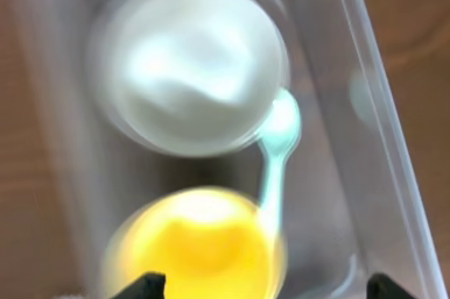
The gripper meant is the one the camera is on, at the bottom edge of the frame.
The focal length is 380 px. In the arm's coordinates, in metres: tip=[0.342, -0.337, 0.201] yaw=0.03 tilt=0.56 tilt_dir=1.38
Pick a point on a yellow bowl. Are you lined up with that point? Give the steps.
Yellow bowl: at (195, 236)
Spot straight below the gripper: (229, 242)
Offset right in the image ≈ -0.018 m
Offset up in the image ≈ 0.003 m
Image right, in the arm's axes = (cos(yaw), sin(yaw)) = (cos(0.03), sin(0.03)) = (1.000, 0.030)
Image up, in the arm's axes = (-sin(yaw), cos(yaw)) = (-0.030, 1.000)
Move = offset right × image right + offset up × image up = -0.018 × (1.000, 0.030) + 0.003 × (-0.030, 1.000) = (-0.018, 0.002) m
New position = tip + move = (0.342, -0.337) + (-0.018, 0.002) = (0.324, -0.335) m
Distance to move = √((-0.018)² + 0.002²) = 0.018 m
Lined up (within 0.02 m)? 0.018 < 0.02, so yes
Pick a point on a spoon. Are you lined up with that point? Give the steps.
Spoon: at (278, 135)
Spot straight below the gripper: (229, 242)
Offset right in the image ≈ 0.045 m
Offset up in the image ≈ 0.072 m
Image right, in the arm's axes = (cos(yaw), sin(yaw)) = (cos(0.03), sin(0.03)) = (1.000, 0.030)
Image up, in the arm's axes = (-sin(yaw), cos(yaw)) = (-0.030, 1.000)
Move = offset right × image right + offset up × image up = 0.045 × (1.000, 0.030) + 0.072 × (-0.030, 1.000) = (0.043, 0.073) m
New position = tip + move = (0.342, -0.337) + (0.043, 0.073) = (0.385, -0.264) m
Distance to move = √(0.043² + 0.073²) = 0.085 m
Lined up (within 0.02 m)? 0.085 ≥ 0.02, so no
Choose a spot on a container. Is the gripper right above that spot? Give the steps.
Container: at (356, 230)
Spot straight below the gripper: (229, 242)
Offset right in the image ≈ 0.113 m
Offset up in the image ≈ -0.005 m (measured parallel to the ground, though from here the point appears above the landing spot)
Image right, in the arm's axes = (cos(yaw), sin(yaw)) = (cos(0.03), sin(0.03)) = (1.000, 0.030)
Image up, in the arm's axes = (-sin(yaw), cos(yaw)) = (-0.030, 1.000)
Move = offset right × image right + offset up × image up = 0.113 × (1.000, 0.030) + (-0.005) × (-0.030, 1.000) = (0.113, -0.002) m
New position = tip + move = (0.342, -0.337) + (0.113, -0.002) = (0.455, -0.339) m
Distance to move = √(0.113² + (-0.002)²) = 0.113 m
Lined up (within 0.02 m)? 0.113 ≥ 0.02, so no
